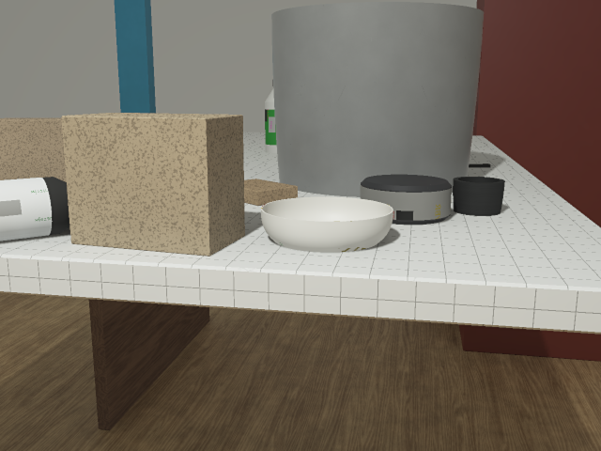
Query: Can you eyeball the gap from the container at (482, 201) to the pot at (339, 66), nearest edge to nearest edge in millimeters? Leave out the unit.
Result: 69
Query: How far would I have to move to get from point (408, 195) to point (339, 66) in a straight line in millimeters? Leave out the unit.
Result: 196
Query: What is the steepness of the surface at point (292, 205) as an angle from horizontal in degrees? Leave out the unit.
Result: 86
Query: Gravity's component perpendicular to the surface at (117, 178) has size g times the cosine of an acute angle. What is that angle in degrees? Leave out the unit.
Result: 90
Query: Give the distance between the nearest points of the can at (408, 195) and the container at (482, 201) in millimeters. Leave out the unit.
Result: 12
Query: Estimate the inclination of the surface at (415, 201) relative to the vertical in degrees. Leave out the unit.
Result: 0
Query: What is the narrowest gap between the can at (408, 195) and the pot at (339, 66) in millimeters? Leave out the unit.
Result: 59
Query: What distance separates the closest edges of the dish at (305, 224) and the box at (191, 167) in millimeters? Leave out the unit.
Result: 14
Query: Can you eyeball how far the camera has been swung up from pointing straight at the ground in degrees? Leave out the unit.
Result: 78
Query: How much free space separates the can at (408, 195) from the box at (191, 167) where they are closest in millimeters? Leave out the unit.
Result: 125
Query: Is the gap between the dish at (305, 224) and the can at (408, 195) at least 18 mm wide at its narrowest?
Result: yes
